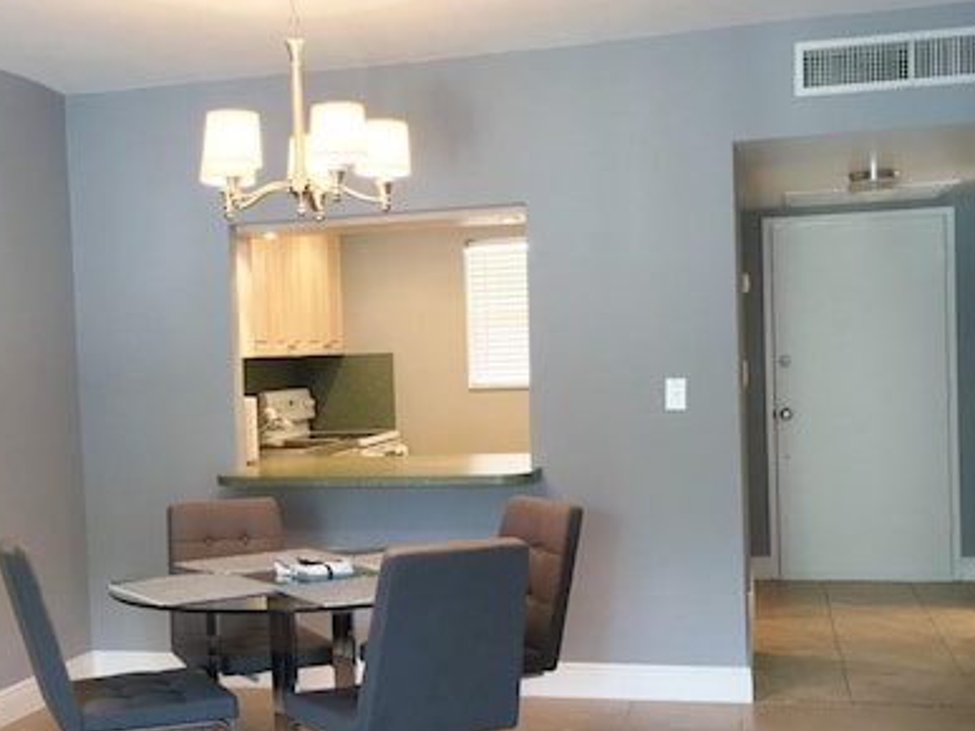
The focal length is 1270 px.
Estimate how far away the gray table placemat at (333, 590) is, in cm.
328.4
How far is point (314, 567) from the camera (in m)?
3.514
